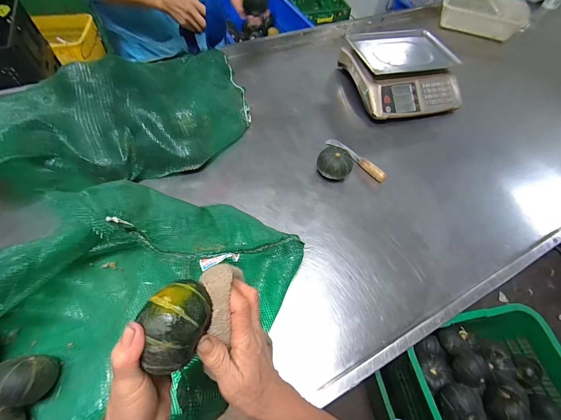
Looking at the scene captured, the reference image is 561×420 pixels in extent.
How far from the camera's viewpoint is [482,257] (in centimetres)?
62.5

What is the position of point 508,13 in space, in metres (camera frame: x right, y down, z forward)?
(1.039, -0.896, 1.197)

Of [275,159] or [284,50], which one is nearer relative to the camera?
[275,159]

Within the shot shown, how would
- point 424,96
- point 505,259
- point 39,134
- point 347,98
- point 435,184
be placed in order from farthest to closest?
point 347,98 → point 424,96 → point 435,184 → point 505,259 → point 39,134

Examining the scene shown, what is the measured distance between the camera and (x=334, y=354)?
50.3 centimetres

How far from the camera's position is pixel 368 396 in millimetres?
1089

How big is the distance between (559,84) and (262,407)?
2026mm

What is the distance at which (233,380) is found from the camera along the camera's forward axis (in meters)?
0.25

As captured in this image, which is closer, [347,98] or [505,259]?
[505,259]

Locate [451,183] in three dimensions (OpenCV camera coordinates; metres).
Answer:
(0.472, -0.072, 0.727)

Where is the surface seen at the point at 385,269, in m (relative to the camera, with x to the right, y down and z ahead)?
(0.239, 0.135, 0.598)

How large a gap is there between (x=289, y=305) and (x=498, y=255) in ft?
1.69

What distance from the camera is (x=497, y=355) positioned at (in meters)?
0.71

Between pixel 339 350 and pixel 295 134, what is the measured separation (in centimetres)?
59.1

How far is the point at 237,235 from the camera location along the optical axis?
1.790ft

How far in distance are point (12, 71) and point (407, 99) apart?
1891 millimetres

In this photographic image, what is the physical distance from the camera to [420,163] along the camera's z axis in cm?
75.1

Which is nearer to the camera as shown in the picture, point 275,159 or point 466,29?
point 275,159

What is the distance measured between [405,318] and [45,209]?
0.88 metres

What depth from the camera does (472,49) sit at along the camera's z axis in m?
1.14

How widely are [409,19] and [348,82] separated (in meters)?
0.60

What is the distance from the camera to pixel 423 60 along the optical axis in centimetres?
85.6

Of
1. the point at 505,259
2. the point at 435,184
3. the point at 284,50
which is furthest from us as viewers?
the point at 284,50
